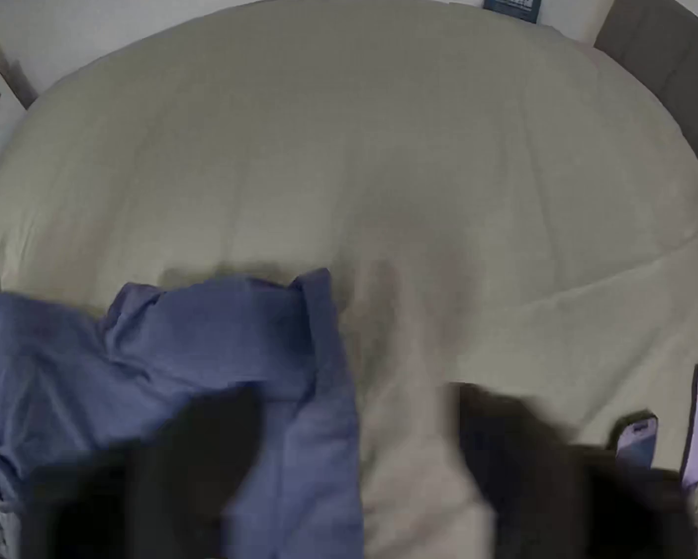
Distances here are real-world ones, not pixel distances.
As the crow flies, the spot at <442, 61> to the spot at <360, 309> is 35cm.
From the viewpoint of this photo, the spot at <506, 298> is 18cm away.
In this photo, of the spot at <360, 309> and the spot at <442, 61>, the more distant one is the spot at <442, 61>.
Measured from the camera, the spot at <410, 293> is 19cm away.
The estimated depth of the spot at <536, 244> from the camera is 19cm.
The spot at <471, 254> sits 19cm from the camera.
